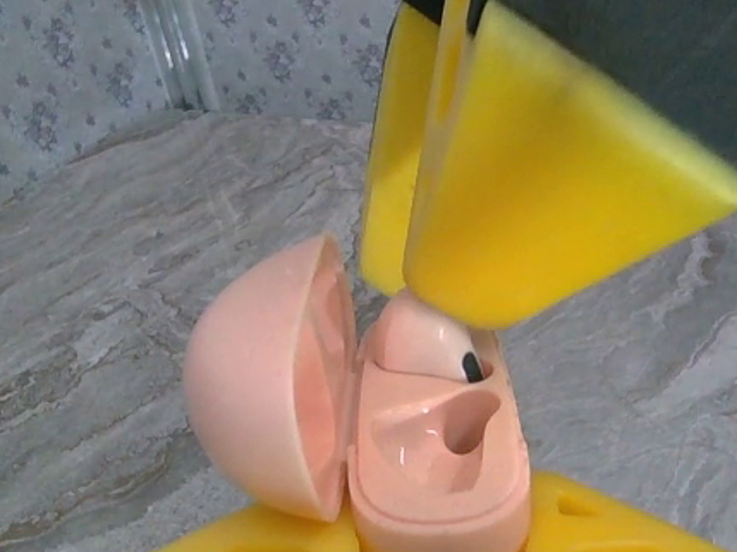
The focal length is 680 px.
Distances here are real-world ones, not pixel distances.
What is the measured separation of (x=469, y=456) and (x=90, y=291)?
468 mm

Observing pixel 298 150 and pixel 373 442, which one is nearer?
pixel 373 442

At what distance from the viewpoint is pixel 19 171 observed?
2.230ft

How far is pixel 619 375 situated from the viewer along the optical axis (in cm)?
35.9

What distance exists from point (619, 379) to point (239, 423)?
1.078ft

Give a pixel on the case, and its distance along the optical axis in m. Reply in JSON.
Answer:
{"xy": [438, 513], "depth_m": 0.068}

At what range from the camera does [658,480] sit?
0.303 m

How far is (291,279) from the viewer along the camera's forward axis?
0.083 meters

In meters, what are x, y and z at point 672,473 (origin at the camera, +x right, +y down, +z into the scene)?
(0.142, 0.093, 0.304)

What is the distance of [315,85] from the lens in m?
0.792

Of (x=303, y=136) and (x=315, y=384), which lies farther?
(x=303, y=136)

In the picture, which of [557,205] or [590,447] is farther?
[590,447]

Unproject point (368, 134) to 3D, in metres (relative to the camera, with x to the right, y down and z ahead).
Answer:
(0.001, -0.139, 0.664)

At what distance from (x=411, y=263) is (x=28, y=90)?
0.700 meters

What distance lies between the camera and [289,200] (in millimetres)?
572

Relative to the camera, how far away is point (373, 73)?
0.751 m

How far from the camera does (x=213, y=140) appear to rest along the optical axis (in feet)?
2.292
